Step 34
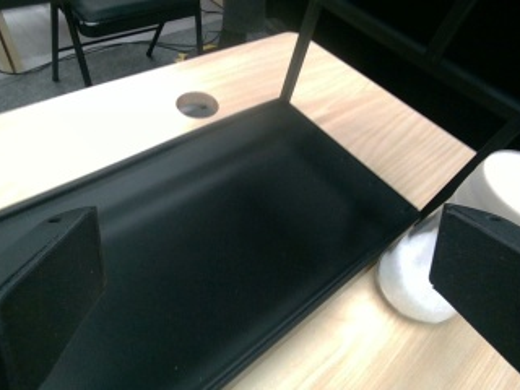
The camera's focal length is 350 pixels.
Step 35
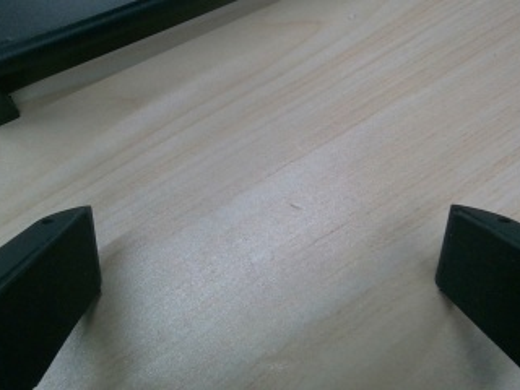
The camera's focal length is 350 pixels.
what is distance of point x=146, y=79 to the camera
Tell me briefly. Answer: Depth: 5.8 inches.
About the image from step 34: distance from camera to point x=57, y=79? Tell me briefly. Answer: Close to 54.1 inches.
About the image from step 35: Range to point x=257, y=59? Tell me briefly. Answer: Point x=257, y=59 sits about 6.2 inches away.
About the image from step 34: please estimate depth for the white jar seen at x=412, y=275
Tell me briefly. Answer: 10.3 inches from the camera.
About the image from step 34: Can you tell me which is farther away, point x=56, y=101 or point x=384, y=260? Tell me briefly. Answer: I'd go with point x=56, y=101.
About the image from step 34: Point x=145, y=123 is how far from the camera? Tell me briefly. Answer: Estimated at 14.0 inches.
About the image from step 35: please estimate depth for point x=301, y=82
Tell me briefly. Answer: I'd estimate 6.0 inches.
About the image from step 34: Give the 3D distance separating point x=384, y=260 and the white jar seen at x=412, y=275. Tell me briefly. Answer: 1.1 inches or so.
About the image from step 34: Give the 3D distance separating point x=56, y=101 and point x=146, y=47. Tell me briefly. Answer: approx 53.0 inches
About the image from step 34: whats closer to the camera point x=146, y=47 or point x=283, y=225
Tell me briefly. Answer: Point x=283, y=225, I think.
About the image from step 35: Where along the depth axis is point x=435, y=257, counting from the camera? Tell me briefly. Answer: About 4.9 inches.
